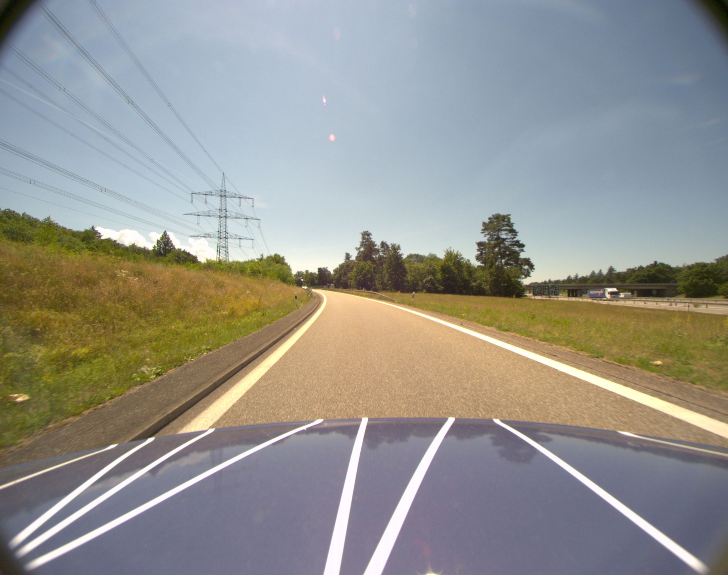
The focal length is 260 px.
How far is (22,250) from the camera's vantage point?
8839mm

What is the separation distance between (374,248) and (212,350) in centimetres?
5922

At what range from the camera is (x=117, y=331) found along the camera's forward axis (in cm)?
684

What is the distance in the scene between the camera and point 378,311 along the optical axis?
15.7 metres

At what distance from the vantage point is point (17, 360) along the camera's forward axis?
4.63 meters

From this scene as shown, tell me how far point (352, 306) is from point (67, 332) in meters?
16.0

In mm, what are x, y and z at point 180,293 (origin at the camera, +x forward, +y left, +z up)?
(10869, 7875, -117)

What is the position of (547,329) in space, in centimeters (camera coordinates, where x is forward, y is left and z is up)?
(809, -575, -124)

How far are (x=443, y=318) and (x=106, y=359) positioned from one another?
11.3m

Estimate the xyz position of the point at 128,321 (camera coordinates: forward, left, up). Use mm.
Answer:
(7566, 7010, -915)

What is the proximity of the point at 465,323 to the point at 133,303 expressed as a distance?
38.5ft

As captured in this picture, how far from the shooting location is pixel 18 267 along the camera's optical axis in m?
6.35

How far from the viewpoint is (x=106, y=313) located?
7012 millimetres

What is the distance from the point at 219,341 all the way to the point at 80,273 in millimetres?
5125

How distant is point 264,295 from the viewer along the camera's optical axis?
20809 mm

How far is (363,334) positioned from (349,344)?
1.49m

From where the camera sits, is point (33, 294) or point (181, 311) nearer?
point (33, 294)

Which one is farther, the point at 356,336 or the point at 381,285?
the point at 381,285

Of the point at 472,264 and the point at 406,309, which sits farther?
the point at 472,264

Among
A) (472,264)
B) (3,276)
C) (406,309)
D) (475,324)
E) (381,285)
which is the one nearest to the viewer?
(3,276)

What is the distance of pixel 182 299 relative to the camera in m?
10.7

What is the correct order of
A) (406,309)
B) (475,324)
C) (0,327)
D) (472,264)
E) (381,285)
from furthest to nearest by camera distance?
1. (472,264)
2. (381,285)
3. (406,309)
4. (475,324)
5. (0,327)

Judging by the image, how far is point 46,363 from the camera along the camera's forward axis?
4.35m
